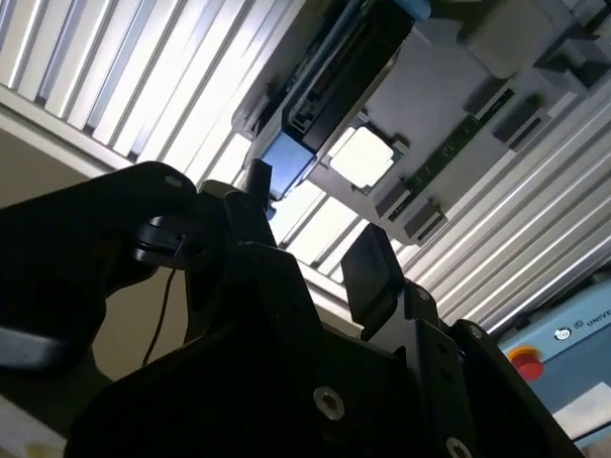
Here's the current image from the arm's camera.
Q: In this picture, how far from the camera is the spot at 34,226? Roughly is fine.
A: About 3 in.
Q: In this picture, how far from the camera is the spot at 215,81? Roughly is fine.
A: About 12 in.
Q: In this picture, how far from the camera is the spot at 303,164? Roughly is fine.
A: About 7 in.
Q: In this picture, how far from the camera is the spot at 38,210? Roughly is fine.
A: About 3 in.
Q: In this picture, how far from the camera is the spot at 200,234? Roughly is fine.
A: About 4 in.
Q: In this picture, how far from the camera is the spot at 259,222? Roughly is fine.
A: About 4 in.
